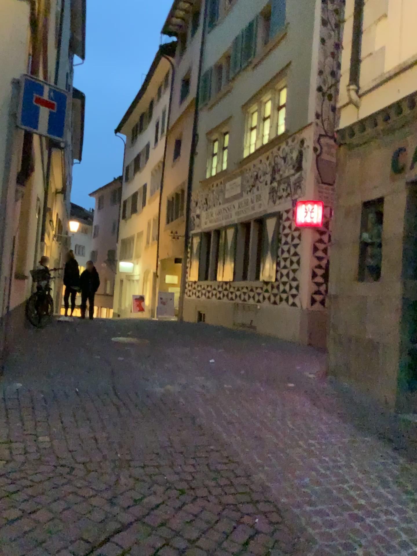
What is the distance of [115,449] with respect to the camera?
10.8ft

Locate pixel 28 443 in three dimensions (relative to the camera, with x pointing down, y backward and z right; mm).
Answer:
(1199, -3199, -1258)

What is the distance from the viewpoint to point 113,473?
2910mm

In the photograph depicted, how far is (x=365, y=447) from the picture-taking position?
3848 millimetres

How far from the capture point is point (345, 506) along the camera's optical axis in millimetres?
2887

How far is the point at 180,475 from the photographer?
3010 mm

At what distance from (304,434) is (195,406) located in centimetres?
110

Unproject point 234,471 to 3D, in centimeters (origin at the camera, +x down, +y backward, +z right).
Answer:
(139, -318, 19)

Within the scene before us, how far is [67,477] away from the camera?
278cm

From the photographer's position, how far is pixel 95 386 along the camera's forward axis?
4.74 meters

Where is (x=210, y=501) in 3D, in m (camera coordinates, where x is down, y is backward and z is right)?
(1.38, -2.73, 0.02)

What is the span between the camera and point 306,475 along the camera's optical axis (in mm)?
3252

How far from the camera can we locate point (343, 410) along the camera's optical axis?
4734 mm

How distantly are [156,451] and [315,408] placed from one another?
6.79ft
